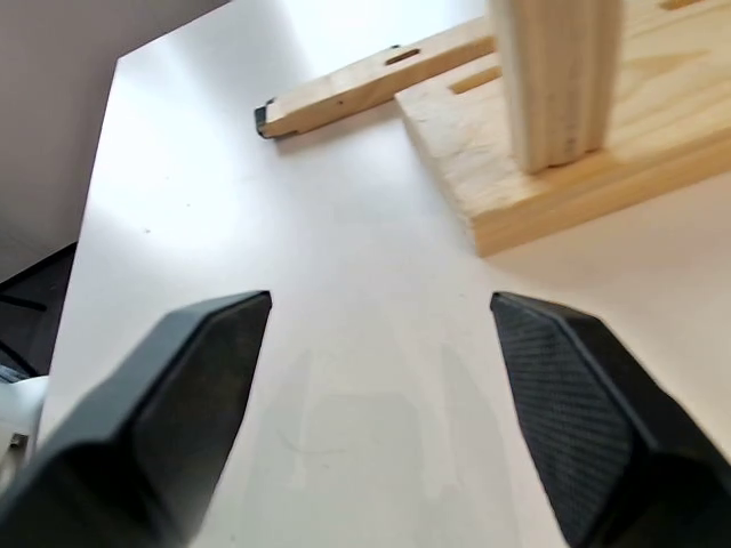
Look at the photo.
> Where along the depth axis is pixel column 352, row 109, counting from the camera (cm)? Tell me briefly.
Looks like 27.3cm.
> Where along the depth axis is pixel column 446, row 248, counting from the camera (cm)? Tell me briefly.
Looks like 17.8cm.
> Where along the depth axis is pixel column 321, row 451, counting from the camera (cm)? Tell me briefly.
Looks like 13.8cm.
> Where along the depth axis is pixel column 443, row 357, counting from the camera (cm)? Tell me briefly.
Looks like 14.6cm.
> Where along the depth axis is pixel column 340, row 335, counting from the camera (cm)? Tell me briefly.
Looks like 16.7cm.
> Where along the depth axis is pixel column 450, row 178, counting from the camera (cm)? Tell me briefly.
Looks like 17.2cm.
